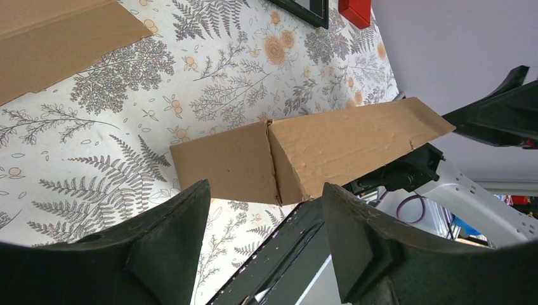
Operator: Would the box at pixel (268, 162) remain out ahead of the end effector after it moves 3.1 inches forward? True or false?
Robot: False
